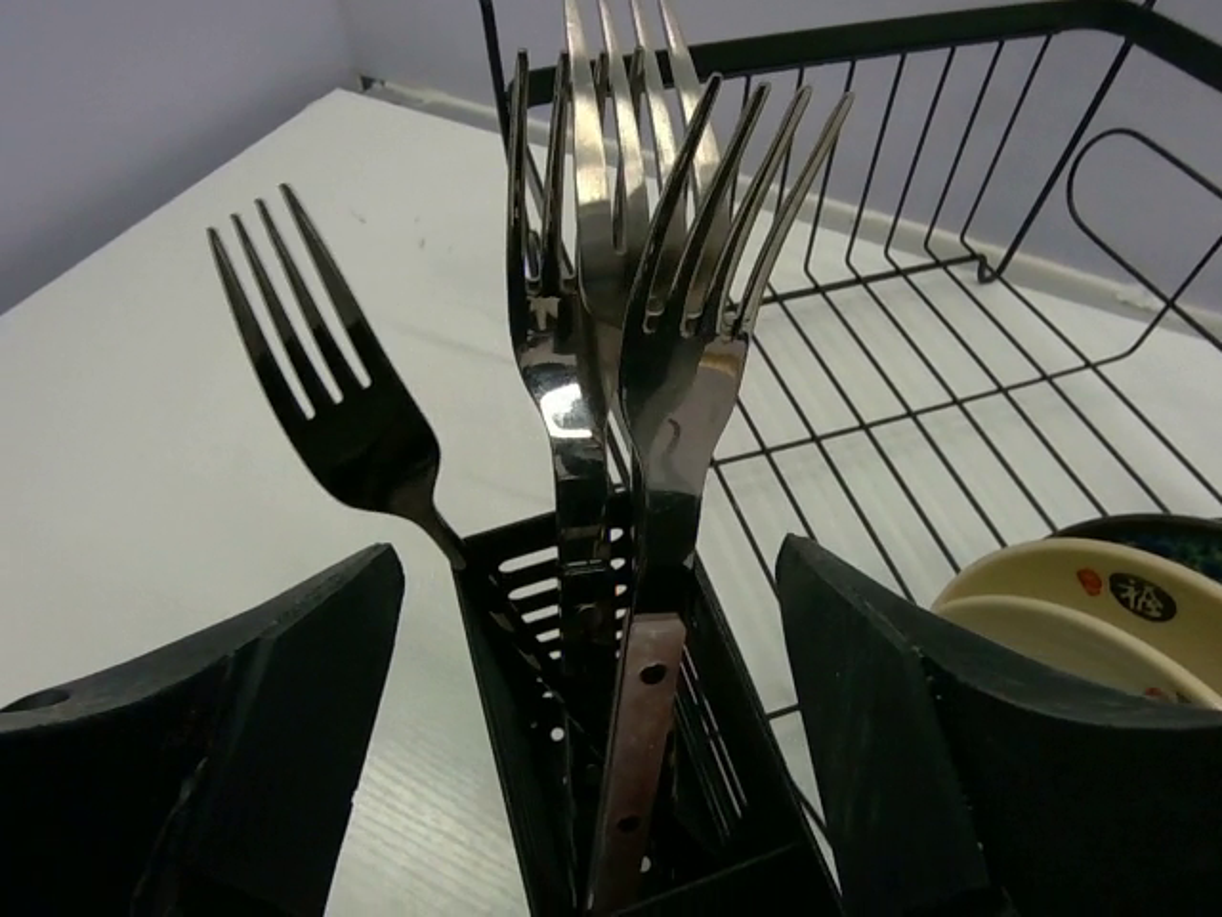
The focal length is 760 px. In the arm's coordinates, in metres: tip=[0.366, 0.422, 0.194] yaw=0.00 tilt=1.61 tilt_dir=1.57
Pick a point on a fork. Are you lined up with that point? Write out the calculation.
Fork: at (367, 444)
Spot straight below the gripper: (590, 588)
Offset right in the image ~ -0.039 m
Offset up in the image ~ 0.007 m
Image right, in the arm's axes = (cos(yaw), sin(yaw)) = (cos(0.00), sin(0.00)) = (1.000, 0.000)
Image up, in the arm's axes = (-sin(yaw), cos(yaw)) = (0.000, 1.000)
Move = offset right * image right + offset up * image up = -0.039 * (1.000, 0.000) + 0.007 * (0.000, 1.000) = (-0.039, 0.007) m
Target = tip + move = (0.366, 0.422) + (-0.039, 0.007) = (0.327, 0.429) m
Distance to move = sqrt((-0.039)**2 + 0.007**2) = 0.040 m
Lined up (within 0.02 m)? 0.040 >= 0.02, so no
